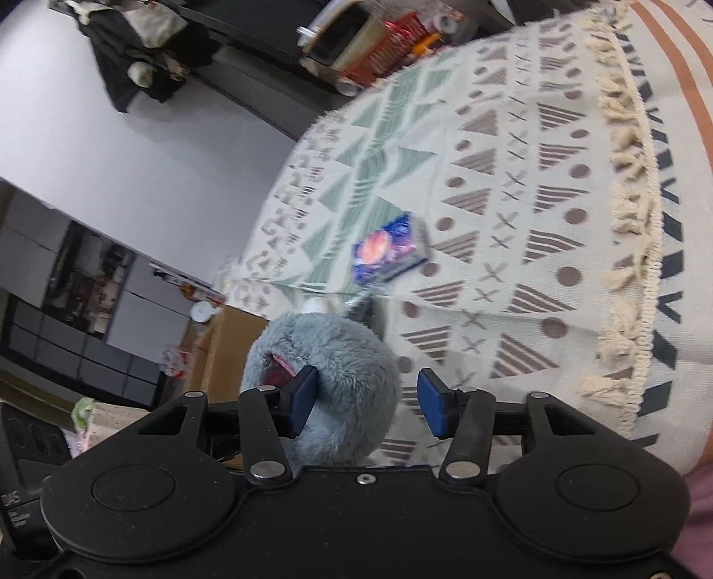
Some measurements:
(1) How far does the point at 213,218 lie from the point of view of this shot? Report lengths in millimeters.
Solution: roughly 1482 millimeters
(2) How far from the camera would you say the point at 588,71 is? Report lengths in millimeters.
Solution: roughly 211 millimeters
(3) How far does the point at 486,348 lie from the point of view of this shot? Report lengths in millimeters.
Solution: roughly 210 millimeters
(4) Find the distance between the point at 390,282 and the camera. Report lengths in millimeters.
Solution: roughly 303 millimeters
